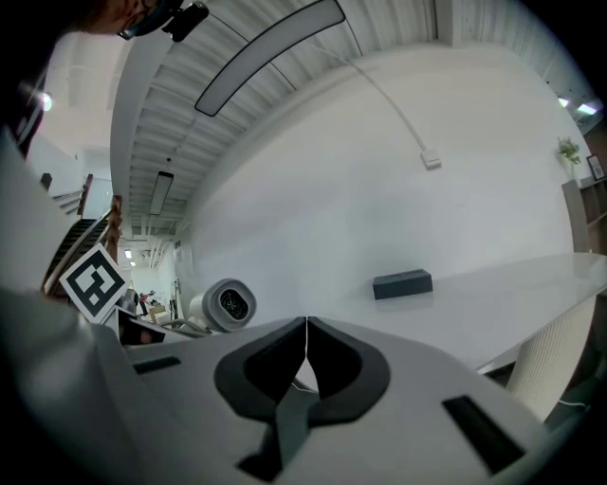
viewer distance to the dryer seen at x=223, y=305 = 0.15 meters
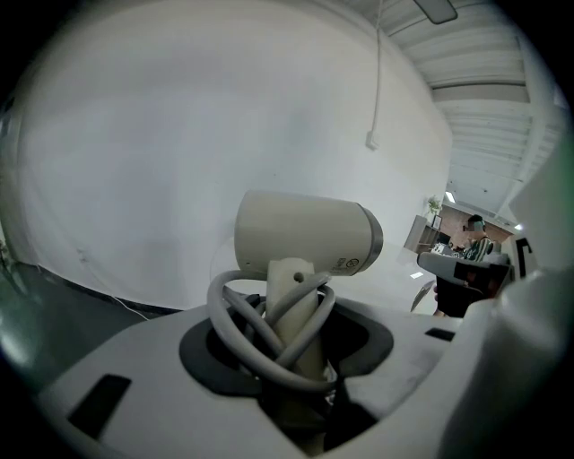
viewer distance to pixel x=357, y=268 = 0.12 meters
